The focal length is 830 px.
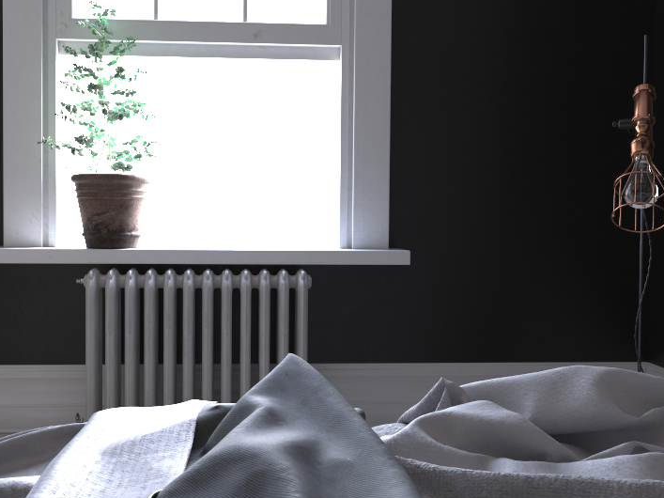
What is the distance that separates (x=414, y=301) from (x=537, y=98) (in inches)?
47.6

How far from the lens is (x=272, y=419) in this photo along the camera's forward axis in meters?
1.29

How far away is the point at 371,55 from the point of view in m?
4.03

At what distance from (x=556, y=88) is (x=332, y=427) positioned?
11.1ft

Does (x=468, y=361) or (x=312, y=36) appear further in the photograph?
(x=468, y=361)

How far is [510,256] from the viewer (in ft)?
14.1

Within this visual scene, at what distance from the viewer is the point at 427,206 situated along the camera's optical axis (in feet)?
13.9

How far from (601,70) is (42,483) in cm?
384

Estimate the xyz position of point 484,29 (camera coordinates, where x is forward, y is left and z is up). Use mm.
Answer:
(4232, -767, 1108)

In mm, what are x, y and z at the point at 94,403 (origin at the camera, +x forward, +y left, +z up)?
(3724, 1073, -697)

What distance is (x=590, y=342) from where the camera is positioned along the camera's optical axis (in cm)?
437

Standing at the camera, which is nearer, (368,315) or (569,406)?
(569,406)

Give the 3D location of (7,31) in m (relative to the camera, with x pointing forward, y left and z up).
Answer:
(3.83, 1.52, 1.02)

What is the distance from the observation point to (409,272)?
4.24 meters

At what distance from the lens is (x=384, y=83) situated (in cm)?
405

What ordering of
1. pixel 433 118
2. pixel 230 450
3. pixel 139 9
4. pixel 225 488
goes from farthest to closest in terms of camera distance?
pixel 433 118 → pixel 139 9 → pixel 230 450 → pixel 225 488

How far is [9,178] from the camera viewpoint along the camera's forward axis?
386 cm

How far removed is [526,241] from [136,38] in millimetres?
2188

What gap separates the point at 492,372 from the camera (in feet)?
14.1

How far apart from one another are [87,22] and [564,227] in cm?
256

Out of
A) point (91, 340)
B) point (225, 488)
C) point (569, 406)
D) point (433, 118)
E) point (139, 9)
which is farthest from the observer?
point (433, 118)

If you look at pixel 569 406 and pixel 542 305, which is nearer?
pixel 569 406

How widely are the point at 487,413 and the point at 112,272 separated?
2634 millimetres
